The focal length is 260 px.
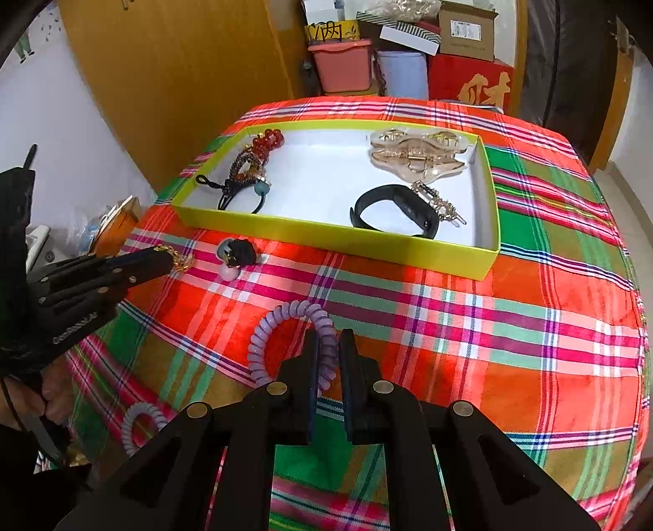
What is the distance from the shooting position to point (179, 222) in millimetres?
247

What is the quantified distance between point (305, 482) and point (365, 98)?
0.459m

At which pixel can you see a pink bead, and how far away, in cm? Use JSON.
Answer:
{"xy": [229, 273], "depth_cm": 18.4}

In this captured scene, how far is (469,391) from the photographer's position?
117 mm

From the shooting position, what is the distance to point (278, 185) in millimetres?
245

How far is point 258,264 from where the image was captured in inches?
7.65

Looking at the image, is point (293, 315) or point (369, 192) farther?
point (369, 192)

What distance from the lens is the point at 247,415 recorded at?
6.3 centimetres

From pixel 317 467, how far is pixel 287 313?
89mm

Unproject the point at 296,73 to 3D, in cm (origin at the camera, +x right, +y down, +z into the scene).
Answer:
(-9.5, -60.0, 64.0)

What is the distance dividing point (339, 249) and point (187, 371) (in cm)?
14.0

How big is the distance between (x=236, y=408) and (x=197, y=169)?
340mm

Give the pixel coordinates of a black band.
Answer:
[395,211]

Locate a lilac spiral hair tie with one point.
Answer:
(282, 327)

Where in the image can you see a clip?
(440,205)

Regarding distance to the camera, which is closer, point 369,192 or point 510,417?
point 510,417

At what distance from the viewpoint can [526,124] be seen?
0.857 ft

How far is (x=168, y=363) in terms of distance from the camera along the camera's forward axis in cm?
15.8

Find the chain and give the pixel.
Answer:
(179, 258)

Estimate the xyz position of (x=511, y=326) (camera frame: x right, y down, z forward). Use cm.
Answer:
(11.9, 3.8, 13.1)

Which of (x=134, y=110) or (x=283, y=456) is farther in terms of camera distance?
(x=134, y=110)

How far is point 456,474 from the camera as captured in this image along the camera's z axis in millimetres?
46

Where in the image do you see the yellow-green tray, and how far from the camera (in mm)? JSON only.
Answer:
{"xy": [337, 237], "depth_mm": 169}
